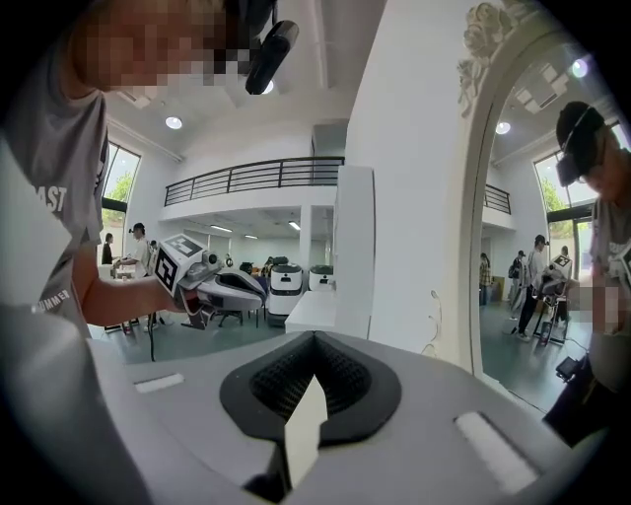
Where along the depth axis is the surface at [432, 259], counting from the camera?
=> Roughly 0.341 meters.
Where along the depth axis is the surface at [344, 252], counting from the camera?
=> Roughly 1.036 meters.
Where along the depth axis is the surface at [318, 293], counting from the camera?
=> Roughly 2.005 meters.
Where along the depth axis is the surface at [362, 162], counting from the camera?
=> Roughly 1.378 meters.
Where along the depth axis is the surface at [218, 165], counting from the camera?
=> Roughly 3.825 meters.
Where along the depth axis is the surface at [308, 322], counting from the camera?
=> Roughly 1.110 meters.
